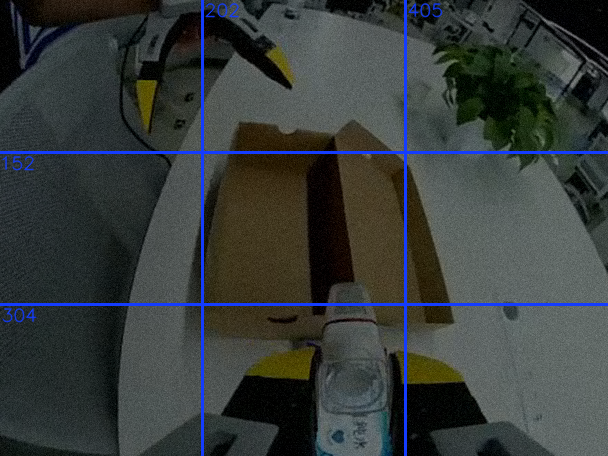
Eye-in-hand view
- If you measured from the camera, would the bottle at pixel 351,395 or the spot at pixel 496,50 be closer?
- the bottle at pixel 351,395
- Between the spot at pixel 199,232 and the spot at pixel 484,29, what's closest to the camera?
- the spot at pixel 199,232
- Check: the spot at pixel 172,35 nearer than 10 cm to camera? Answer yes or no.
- no
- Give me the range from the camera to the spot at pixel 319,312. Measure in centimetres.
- 37 cm
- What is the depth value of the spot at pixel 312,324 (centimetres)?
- 28 cm
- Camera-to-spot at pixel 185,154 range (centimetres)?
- 48 cm
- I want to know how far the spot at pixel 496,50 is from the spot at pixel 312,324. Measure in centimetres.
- 70 cm
